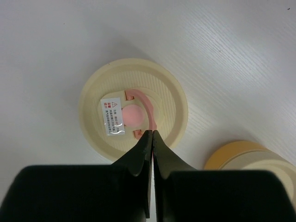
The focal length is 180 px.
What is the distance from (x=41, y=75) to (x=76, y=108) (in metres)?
0.061

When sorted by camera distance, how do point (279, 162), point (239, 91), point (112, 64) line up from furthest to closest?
point (239, 91) > point (279, 162) > point (112, 64)

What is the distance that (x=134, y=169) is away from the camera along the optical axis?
2.87 inches

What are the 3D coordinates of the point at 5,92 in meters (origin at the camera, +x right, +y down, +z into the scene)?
(-0.194, -0.025, 0.239)

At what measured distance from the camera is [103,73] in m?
0.184

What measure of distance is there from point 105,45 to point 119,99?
8.8 centimetres

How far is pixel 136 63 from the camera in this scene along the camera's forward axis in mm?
182

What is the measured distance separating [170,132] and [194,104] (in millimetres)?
72

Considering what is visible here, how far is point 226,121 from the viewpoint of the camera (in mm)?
261

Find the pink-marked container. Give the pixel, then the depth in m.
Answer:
[134, 111], 0.190 m

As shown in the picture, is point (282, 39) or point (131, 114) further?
point (282, 39)

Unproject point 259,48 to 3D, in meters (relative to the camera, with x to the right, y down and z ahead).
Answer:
(0.146, -0.085, 0.239)

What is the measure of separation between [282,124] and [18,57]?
37.9 cm

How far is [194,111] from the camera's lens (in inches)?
10.06

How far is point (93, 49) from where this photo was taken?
23.1 centimetres

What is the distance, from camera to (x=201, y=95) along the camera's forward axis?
251 millimetres

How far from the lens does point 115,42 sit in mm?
230

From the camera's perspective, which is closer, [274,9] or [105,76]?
[105,76]
